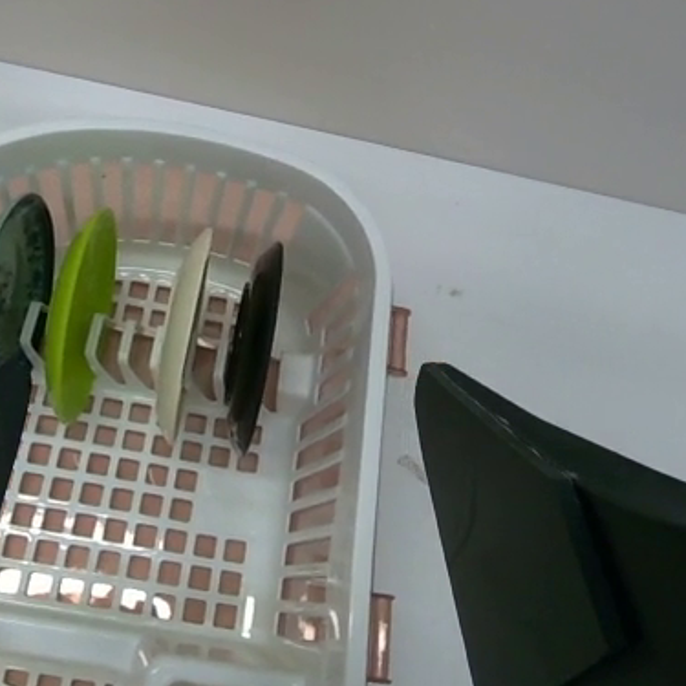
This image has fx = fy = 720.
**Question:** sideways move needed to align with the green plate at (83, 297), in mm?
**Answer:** Left 101 mm.

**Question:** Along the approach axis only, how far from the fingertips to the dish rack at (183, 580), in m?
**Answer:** 0.080 m.

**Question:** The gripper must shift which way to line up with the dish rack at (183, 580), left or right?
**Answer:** Left.

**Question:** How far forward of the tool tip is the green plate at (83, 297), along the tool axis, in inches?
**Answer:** 8.1 in.

